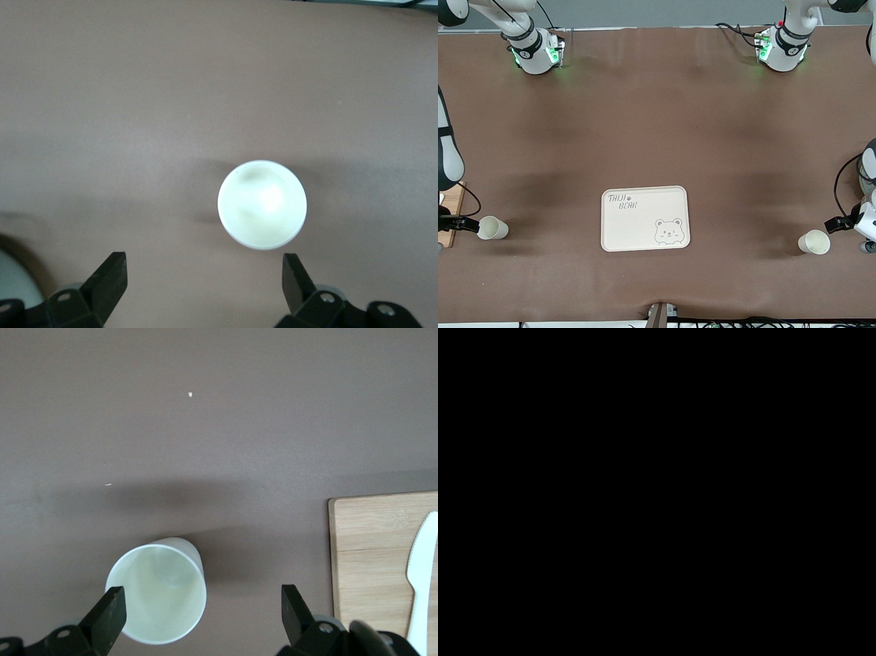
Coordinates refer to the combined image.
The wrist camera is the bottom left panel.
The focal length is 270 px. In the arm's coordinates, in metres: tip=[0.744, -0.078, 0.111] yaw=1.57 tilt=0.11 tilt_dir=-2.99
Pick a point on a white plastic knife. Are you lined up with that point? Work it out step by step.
White plastic knife: pixel (419, 574)
Going straight down, the gripper lands at: (211, 549)
Gap right in the image: about 0.204 m
Gap up in the image: about -0.023 m
Image right, in the arm's axes = (cos(yaw), sin(yaw)) = (cos(1.57), sin(1.57)) = (0.001, 1.000)
Image up, in the arm's axes = (-sin(yaw), cos(yaw)) = (-1.000, 0.001)
Move = gap right * image right + gap up * image up = 0.204 * (0.001, 1.000) + (-0.023) * (-1.000, 0.001) = (0.023, 0.204) m
New position = tip + move = (0.744, -0.078) + (0.023, 0.204) = (0.767, 0.126) m
Distance to move = sqrt(0.023^2 + 0.204^2) = 0.205 m
Lined up (within 0.02 m)? 0.205 >= 0.02, so no
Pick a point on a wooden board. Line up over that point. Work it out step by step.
Wooden board: pixel (372, 554)
Going straight down, the gripper lands at: (211, 549)
Gap right in the image: about 0.159 m
Gap up in the image: about -0.003 m
Image right, in the arm's axes = (cos(yaw), sin(yaw)) = (cos(1.57), sin(1.57)) = (0.001, 1.000)
Image up, in the arm's axes = (-sin(yaw), cos(yaw)) = (-1.000, 0.001)
Move = gap right * image right + gap up * image up = 0.159 * (0.001, 1.000) + (-0.003) * (-1.000, 0.001) = (0.003, 0.159) m
New position = tip + move = (0.744, -0.078) + (0.003, 0.159) = (0.747, 0.081) m
Distance to move = sqrt(0.003^2 + 0.159^2) = 0.159 m
Lined up before the move (within 0.02 m)? 0.159 >= 0.02, so no
